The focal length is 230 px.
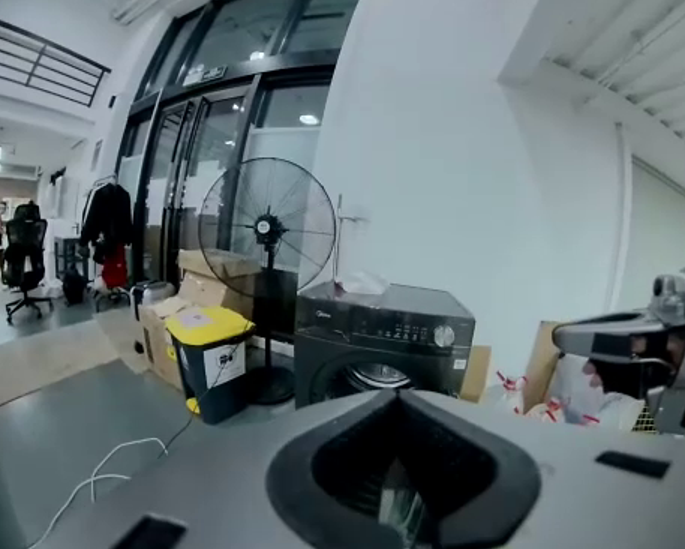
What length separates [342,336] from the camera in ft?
2.39

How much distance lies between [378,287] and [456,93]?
1.47 m

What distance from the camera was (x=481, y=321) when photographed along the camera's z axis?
128.5 centimetres

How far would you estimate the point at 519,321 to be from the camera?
121.0cm

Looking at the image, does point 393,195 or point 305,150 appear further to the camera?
point 305,150

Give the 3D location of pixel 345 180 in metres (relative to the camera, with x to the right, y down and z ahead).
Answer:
(0.005, -0.620, 1.454)

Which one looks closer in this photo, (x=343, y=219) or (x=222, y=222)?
(x=343, y=219)

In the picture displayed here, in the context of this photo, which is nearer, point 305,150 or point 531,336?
point 531,336

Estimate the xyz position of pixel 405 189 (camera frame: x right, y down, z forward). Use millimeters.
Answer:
(385, -546, 1351)

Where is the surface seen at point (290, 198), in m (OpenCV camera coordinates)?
(-0.450, -0.629, 1.881)

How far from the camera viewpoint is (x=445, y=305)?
0.78 m

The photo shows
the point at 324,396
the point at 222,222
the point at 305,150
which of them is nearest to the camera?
the point at 324,396

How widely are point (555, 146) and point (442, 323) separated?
1.61m

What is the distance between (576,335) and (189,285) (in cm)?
209.1

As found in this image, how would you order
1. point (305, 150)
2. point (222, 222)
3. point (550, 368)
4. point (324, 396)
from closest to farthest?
point (324, 396), point (550, 368), point (305, 150), point (222, 222)

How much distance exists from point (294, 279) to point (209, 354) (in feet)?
3.41

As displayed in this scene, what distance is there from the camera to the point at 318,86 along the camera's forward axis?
187.1 centimetres

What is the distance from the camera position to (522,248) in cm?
116.7

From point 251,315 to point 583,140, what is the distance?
9.776 feet

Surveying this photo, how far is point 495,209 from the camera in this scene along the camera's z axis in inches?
47.12

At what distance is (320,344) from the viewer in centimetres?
75.8

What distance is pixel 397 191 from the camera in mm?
1364

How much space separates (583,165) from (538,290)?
1.02 m
